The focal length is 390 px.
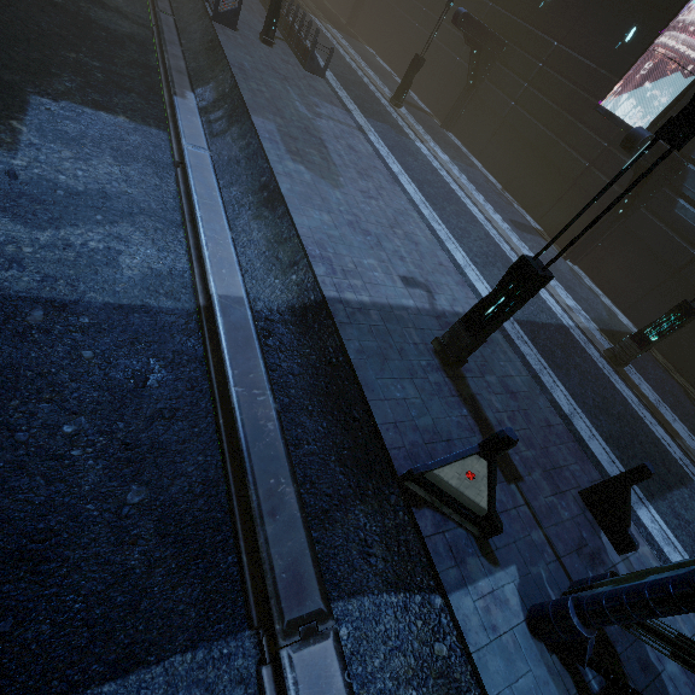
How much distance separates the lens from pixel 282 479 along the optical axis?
5069mm

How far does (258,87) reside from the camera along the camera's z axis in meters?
13.0

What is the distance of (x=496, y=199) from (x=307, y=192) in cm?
1239

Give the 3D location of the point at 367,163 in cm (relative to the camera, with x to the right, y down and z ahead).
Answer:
(68, -636, 1331)

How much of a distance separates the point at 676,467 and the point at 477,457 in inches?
304

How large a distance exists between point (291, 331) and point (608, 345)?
36.9 feet

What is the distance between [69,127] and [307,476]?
375 inches

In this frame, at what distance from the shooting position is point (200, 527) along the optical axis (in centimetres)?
492

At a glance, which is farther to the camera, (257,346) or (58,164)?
(58,164)

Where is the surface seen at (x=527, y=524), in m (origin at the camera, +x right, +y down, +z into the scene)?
(2.83, 2.77, 6.16)

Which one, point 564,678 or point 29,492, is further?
point 564,678

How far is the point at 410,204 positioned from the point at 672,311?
321 inches

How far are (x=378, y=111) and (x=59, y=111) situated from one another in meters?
14.2

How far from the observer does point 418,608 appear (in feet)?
16.1

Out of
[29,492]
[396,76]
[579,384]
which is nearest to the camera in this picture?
[29,492]

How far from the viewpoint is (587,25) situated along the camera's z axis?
17769 mm

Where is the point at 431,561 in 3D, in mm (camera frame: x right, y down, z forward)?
(1070, 2743, 4997)

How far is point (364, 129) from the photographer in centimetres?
1576

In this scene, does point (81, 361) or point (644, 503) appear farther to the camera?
point (644, 503)

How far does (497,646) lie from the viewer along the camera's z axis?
467cm

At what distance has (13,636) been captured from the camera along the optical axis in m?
3.60

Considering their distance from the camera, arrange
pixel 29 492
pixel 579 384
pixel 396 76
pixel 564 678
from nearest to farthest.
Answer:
pixel 29 492 → pixel 564 678 → pixel 579 384 → pixel 396 76

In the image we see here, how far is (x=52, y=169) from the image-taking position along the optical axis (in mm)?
7621
